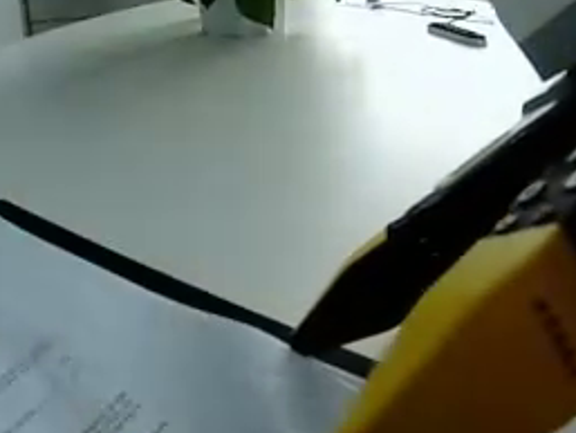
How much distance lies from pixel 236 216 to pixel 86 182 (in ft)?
0.363

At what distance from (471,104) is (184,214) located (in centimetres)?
29.7

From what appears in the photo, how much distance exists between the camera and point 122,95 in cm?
43.9

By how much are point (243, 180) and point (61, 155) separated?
14.9 cm

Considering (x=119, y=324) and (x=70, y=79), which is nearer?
(x=119, y=324)

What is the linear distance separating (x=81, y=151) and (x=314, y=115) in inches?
7.16

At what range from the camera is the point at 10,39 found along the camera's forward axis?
2.378 metres

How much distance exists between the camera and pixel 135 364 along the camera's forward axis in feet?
0.494

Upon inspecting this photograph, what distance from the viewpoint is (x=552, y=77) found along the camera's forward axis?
0.139m

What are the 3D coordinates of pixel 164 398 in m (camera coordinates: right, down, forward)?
(-0.039, 0.057, 0.138)

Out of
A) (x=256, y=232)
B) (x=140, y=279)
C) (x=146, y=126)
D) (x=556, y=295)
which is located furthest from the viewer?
(x=146, y=126)

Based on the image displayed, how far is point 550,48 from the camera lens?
0.130 m

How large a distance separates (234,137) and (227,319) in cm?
19.2

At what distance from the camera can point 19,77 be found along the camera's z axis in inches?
22.14

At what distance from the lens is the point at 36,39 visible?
85.3 cm

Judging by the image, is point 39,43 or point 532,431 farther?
point 39,43

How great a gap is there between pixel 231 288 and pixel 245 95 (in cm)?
26.2

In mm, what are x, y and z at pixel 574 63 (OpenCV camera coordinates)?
(91, -51, 126)

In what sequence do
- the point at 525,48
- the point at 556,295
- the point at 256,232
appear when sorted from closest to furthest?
the point at 556,295 → the point at 525,48 → the point at 256,232

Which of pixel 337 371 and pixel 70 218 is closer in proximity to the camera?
pixel 337 371

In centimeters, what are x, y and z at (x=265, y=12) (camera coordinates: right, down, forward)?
(-2.8, -26.4, 57.1)

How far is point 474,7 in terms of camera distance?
1.197 m

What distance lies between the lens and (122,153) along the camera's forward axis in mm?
318
